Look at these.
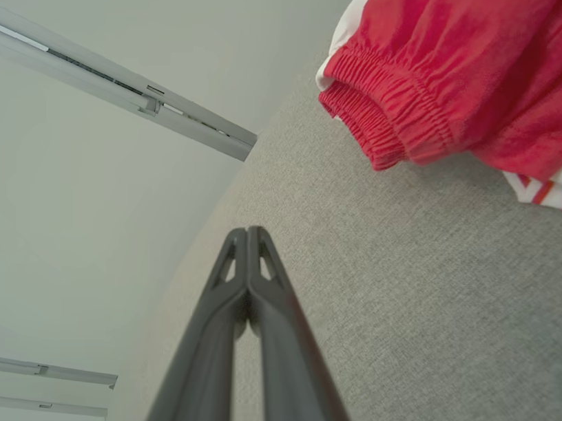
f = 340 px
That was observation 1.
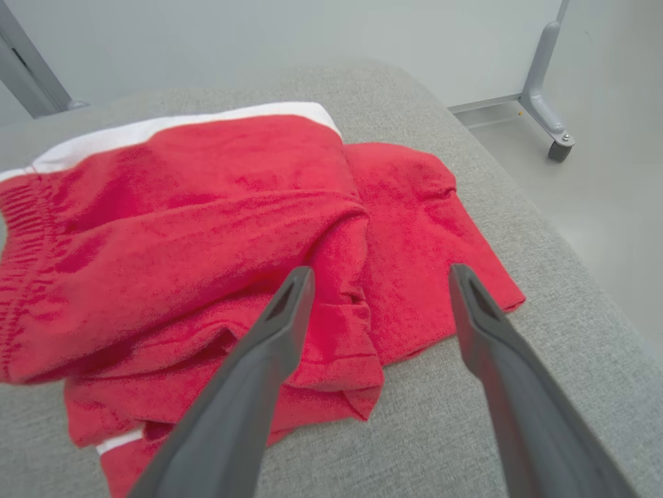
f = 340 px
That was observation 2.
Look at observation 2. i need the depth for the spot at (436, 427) The camera is 14.4 cm from the spot at (436, 427).
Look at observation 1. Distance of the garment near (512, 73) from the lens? Looks like 13.4 cm.
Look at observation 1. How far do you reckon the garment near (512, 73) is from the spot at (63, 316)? About 115.6 cm, straight-line.
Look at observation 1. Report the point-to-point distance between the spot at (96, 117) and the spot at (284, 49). I'd say 40.2 cm.
